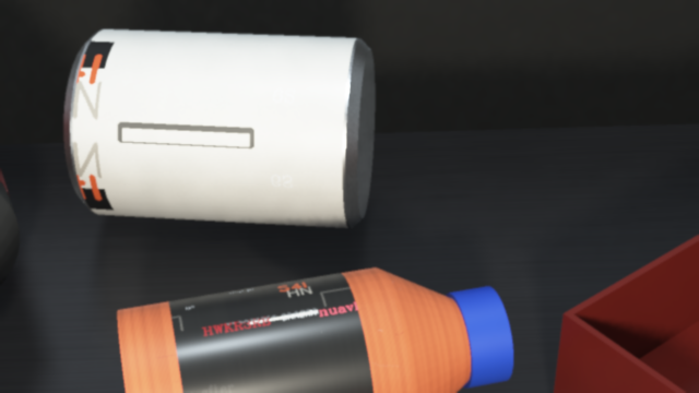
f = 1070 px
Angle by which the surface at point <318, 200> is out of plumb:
12 degrees
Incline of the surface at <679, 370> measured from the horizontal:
0 degrees
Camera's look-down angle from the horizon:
35 degrees
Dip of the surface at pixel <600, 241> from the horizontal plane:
0 degrees
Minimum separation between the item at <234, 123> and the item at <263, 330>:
5.2 centimeters
